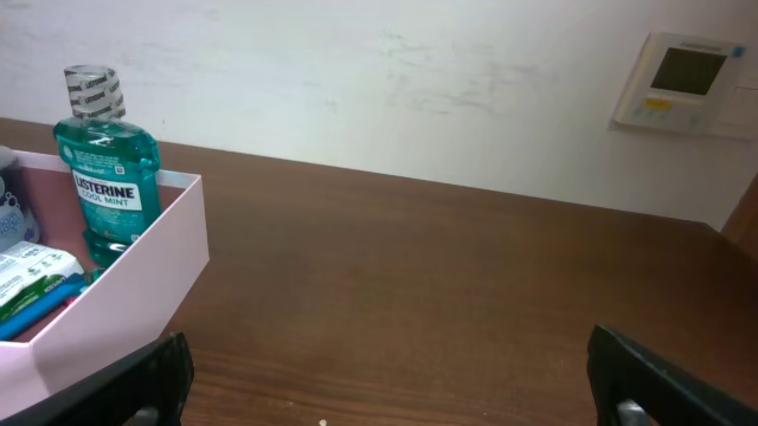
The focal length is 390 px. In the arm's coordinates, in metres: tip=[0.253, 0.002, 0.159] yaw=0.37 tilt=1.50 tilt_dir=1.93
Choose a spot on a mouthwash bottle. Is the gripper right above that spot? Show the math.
Mouthwash bottle: pixel (107, 148)
Where the gripper would land: below the image
Offset right in the image ≈ -0.196 m
Offset up in the image ≈ 0.202 m
Image right, in the arm's axes = (cos(yaw), sin(yaw)) = (cos(0.37), sin(0.37)) = (0.932, 0.362)
Image up, in the arm's axes = (-sin(yaw), cos(yaw)) = (-0.362, 0.932)
Move = offset right · image right + offset up · image up = -0.196 · (0.932, 0.362) + 0.202 · (-0.362, 0.932) = (-0.256, 0.117) m
Goal = tip + move = (0.253, 0.002) + (-0.256, 0.117) = (-0.003, 0.119) m
Length of the move = √((-0.256)² + 0.117²) = 0.281 m
Lined up (within 0.02 m)? 0.281 ≥ 0.02, so no
